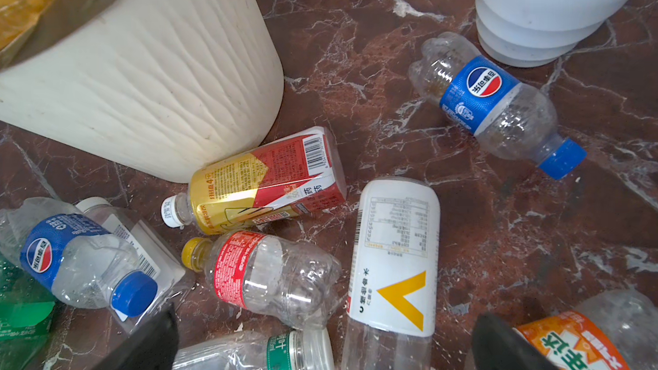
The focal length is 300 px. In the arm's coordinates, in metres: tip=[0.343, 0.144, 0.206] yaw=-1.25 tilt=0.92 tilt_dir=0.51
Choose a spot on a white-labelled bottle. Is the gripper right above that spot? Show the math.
White-labelled bottle: pixel (395, 269)
Where the gripper would land: (363, 311)
Gap right in the picture: about 0.025 m
Gap up in the picture: about 0.024 m
Picture right, in the arm's axes = (cos(yaw), sin(yaw)) = (cos(-1.25), sin(-1.25)) = (0.315, -0.949)
Picture up, in the arm's axes = (-sin(yaw), cos(yaw)) = (0.949, 0.315)
Move = gap right * picture right + gap up * picture up = 0.025 * (0.315, -0.949) + 0.024 * (0.949, 0.315) = (0.031, -0.016) m
Goal = tip + move = (0.343, 0.144) + (0.031, -0.016) = (0.374, 0.128) m
Distance to move = sqrt(0.031^2 + (-0.016)^2) = 0.035 m
Lined up (within 0.02 m)? 0.035 >= 0.02, so no
